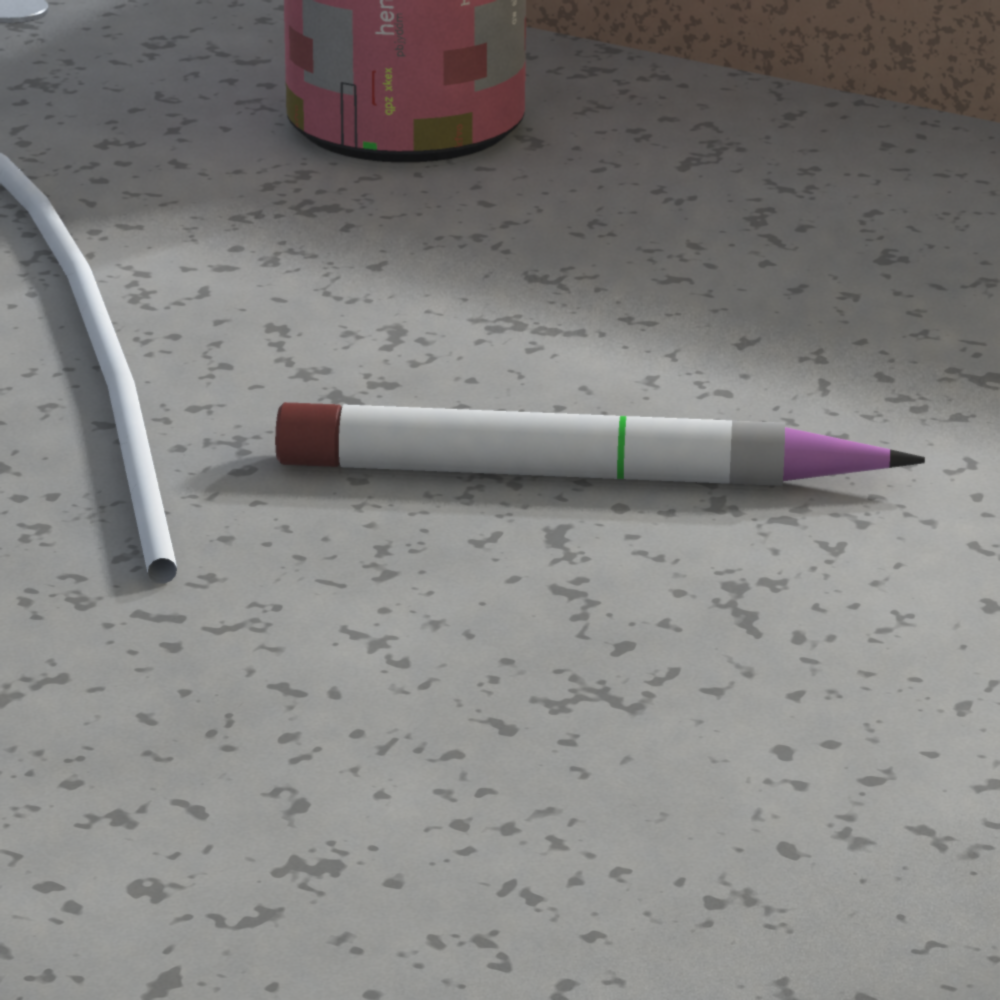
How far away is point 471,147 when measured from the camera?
2.936 ft

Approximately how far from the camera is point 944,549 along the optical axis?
2.291 ft

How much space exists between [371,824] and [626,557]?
0.377 ft

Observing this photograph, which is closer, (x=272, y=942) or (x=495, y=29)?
(x=272, y=942)

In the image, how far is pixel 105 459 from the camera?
73.3 cm

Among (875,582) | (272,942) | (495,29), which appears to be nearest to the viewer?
(272,942)

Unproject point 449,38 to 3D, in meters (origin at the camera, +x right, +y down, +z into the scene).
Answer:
(-0.013, -0.122, 0.877)

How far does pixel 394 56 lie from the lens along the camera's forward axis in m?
0.88

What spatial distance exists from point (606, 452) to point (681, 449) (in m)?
0.02

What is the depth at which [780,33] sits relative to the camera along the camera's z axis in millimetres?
951

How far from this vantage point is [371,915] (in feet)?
1.89

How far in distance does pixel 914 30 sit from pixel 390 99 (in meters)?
0.15

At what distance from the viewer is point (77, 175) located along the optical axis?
2.902 ft

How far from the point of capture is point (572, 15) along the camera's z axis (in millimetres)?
985

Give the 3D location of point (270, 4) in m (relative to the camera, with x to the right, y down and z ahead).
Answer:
(-0.070, -0.151, 1.012)

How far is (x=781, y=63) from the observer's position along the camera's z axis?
95.5 cm

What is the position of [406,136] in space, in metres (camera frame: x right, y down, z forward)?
(-0.025, -0.097, 0.887)

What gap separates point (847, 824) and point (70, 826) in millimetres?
141

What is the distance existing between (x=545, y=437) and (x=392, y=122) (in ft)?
0.63

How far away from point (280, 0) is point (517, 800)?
46.2cm

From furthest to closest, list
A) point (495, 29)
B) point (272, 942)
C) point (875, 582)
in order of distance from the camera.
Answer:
point (495, 29) → point (875, 582) → point (272, 942)

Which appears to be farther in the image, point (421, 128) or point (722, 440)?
point (421, 128)

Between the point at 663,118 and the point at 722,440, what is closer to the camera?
the point at 722,440
